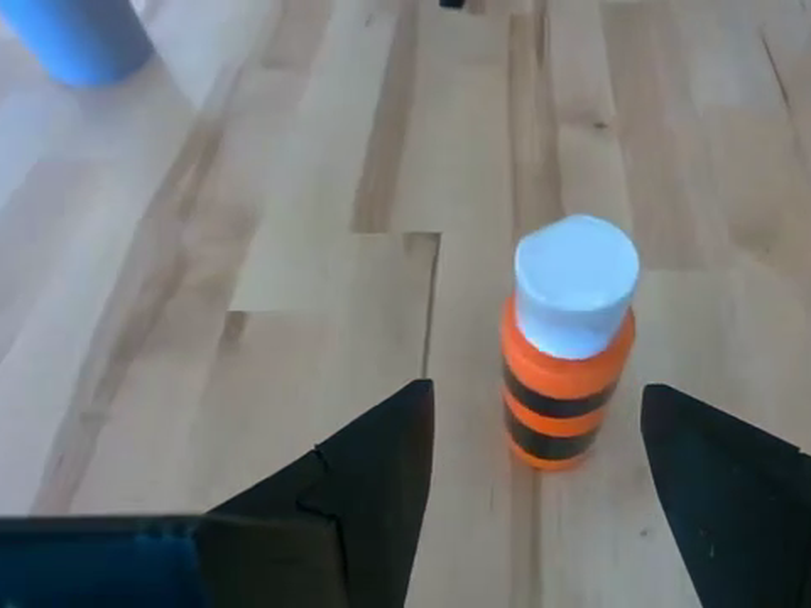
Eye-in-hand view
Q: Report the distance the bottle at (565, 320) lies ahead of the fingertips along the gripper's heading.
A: For the fingertips to be even with the bottle at (565, 320), the arm must advance 0.010 m.
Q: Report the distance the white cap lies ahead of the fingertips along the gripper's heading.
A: For the fingertips to be even with the white cap, the arm must advance 0.017 m.
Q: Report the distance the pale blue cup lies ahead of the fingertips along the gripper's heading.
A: For the fingertips to be even with the pale blue cup, the arm must advance 0.236 m.
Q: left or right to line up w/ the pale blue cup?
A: To line up with the pale blue cup, the gripper must shift left.
